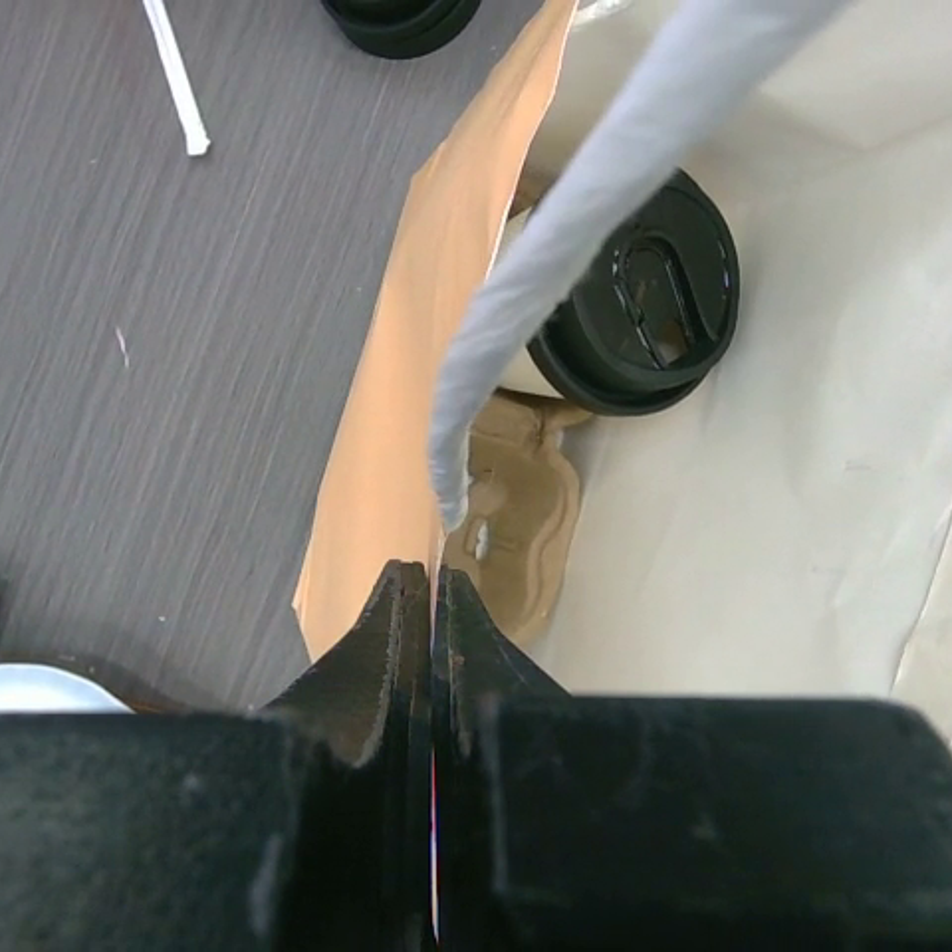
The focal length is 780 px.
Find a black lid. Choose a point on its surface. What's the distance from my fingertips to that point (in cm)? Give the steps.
Where the fingertips would meet: at (428, 575), depth ≈ 14.9 cm
Black lid: at (639, 332), depth ≈ 25.7 cm
Ahead = object depth − fingertip depth = 25.7 − 14.9 = 10.8 cm
Right of the fingertips ≈ 6.7 cm
Down from the fingertips ≈ -6.7 cm
Distance = √(ahead² + right² + down²) = √(10.8² + 6.7² + (-6.7)²) = 14.4 cm
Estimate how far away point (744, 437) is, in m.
0.27
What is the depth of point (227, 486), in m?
0.44
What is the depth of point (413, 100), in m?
0.42
